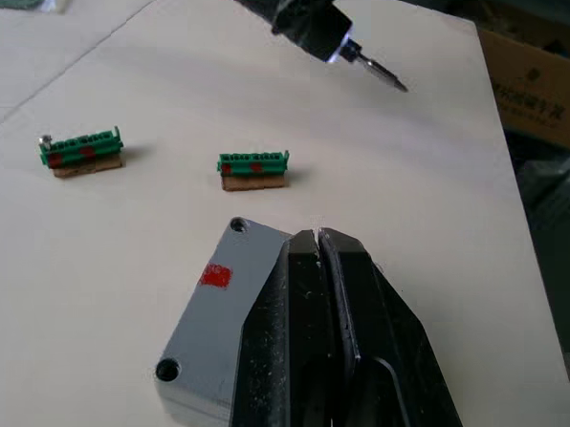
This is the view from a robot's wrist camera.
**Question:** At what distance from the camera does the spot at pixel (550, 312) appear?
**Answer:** Roughly 24.3cm.

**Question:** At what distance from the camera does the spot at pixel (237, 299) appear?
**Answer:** Roughly 14.9cm.

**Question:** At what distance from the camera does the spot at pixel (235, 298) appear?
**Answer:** Roughly 14.9cm.

